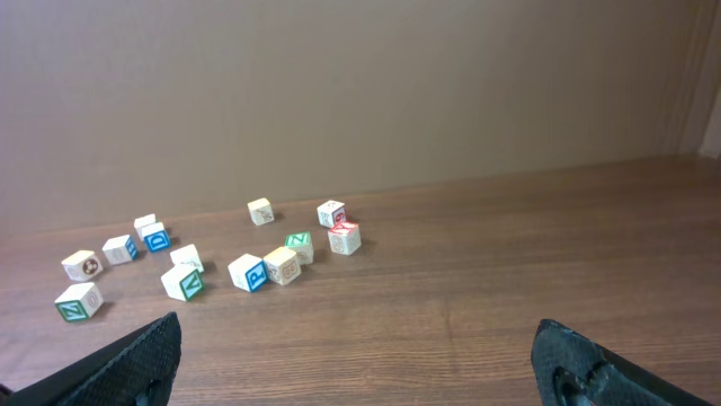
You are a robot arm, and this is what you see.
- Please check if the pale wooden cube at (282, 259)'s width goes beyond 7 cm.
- No
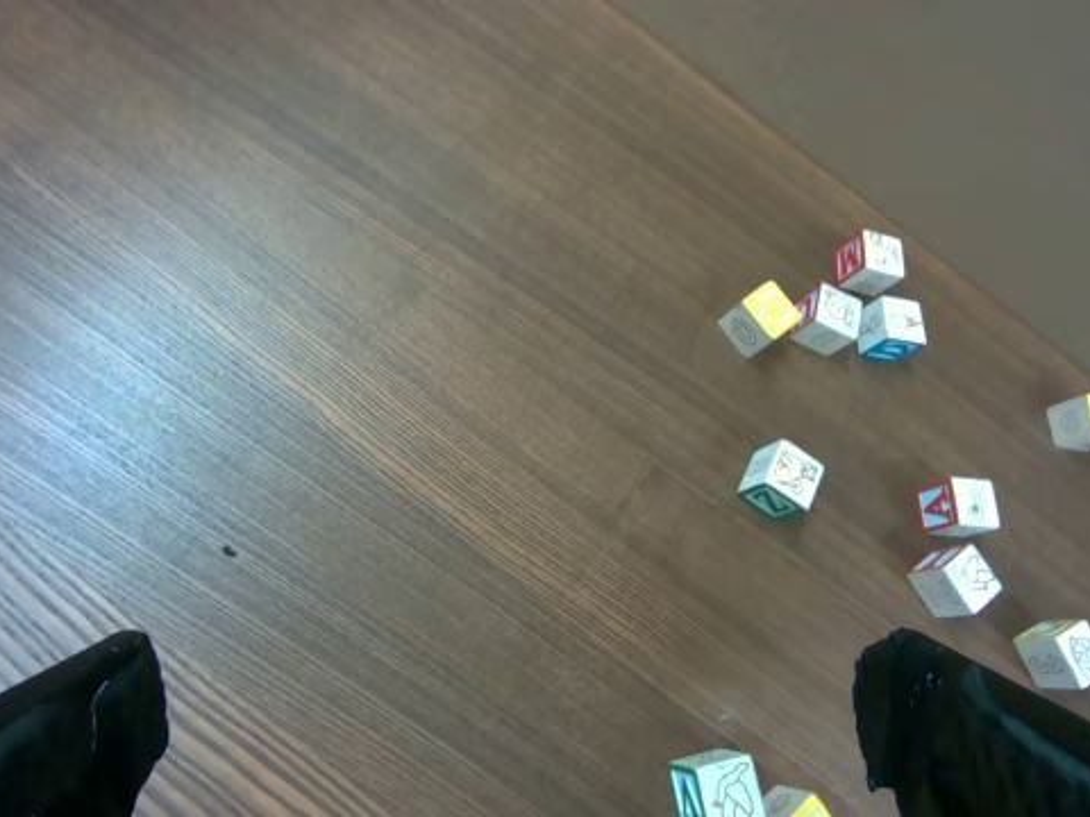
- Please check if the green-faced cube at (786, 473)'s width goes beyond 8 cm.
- No
